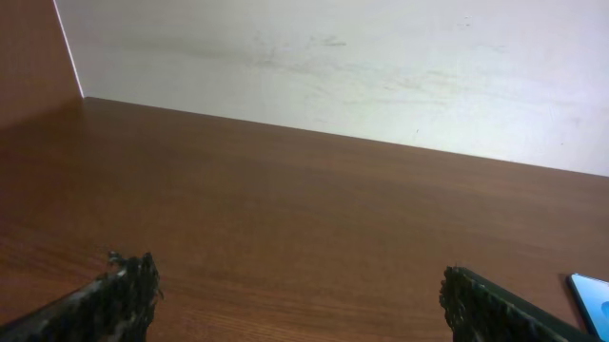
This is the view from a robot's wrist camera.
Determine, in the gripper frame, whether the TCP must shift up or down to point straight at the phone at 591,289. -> down
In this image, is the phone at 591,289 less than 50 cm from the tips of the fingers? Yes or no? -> yes
